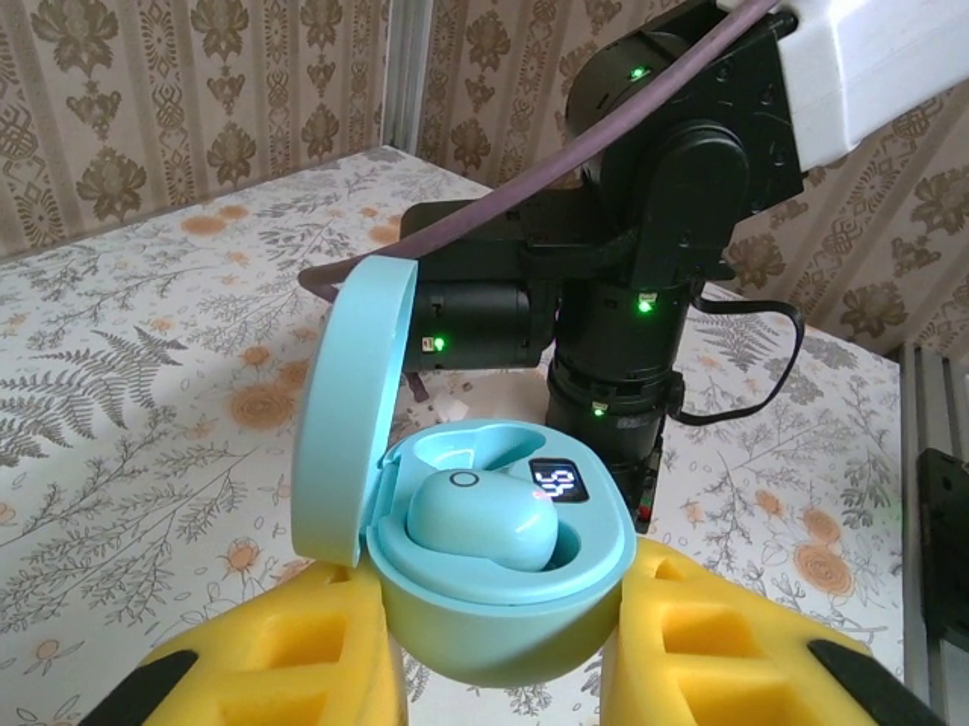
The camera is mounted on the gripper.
Which lies at the greater depth: the charging case at pixel (492,626) or the small display at pixel (556,475)? Use a full sentence.
Of the charging case at pixel (492,626) and the small display at pixel (556,475), the one sitting further away is the small display.
how long is the thing, the earbud at pixel (489,515)
Use a full sentence.
End to end, the earbud at pixel (489,515) spans about 0.8 inches.
Give the depth of the earbud at pixel (489,515) relative to the camera. Tell me briefly.
The depth of the earbud at pixel (489,515) is 3.0 inches.
